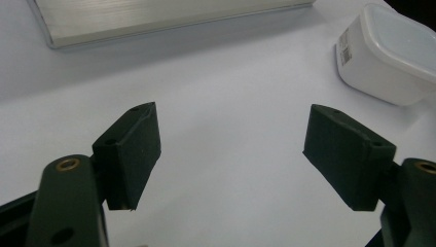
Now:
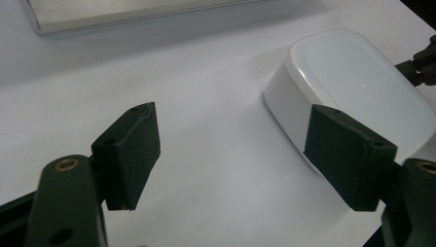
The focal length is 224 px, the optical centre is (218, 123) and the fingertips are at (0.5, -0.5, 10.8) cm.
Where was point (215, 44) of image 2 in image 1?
[217, 56]
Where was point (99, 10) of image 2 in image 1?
[108, 25]
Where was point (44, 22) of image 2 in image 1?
[57, 36]
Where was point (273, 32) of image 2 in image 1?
[272, 43]
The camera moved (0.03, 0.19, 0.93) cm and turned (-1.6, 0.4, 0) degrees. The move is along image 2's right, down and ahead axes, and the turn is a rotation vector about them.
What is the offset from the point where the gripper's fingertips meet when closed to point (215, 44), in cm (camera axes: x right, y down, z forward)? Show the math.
Match in image 1: (217, 56)
Lens distortion: small
With the camera's turn undone = (217, 56) rotated by (1.6, -0.4, 0) degrees = (215, 49)
Parallax in y = 49 - 44 = 5 px, too small to triangulate
Depth ~ 25.4 cm
Right of the camera = (x - centre x) * depth / focal length = (215 - 218) * 25.4 / 224 = -0.3 cm
Down from the camera = (y - centre y) * depth / focal length = (44 - 123) * 25.4 / 224 = -9.0 cm
Offset = (right, down, depth) - fingertips = (-0.3, -9.0, 25.4) - (0.5, -0.5, 10.8) = (-0.8, -8.5, 14.6) cm
Between the fingers? no
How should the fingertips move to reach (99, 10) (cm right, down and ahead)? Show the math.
Match in image 1: (108, 25)
Lens distortion: small
With the camera's turn undone = (108, 25) rotated by (1.6, -0.4, 0) degrees = (105, 17)
Parallax in y = 17 - 10 = 7 px, too small to triangulate
Depth ~ 21.4 cm
Right of the camera ~ -11.5 cm
Down from the camera ~ -10.9 cm
Offset = (right, down, depth) - fingertips = (-11.5, -10.9, 21.4) - (0.5, -0.5, 10.8) = (-12.0, -10.4, 10.6) cm
Between the fingers? no
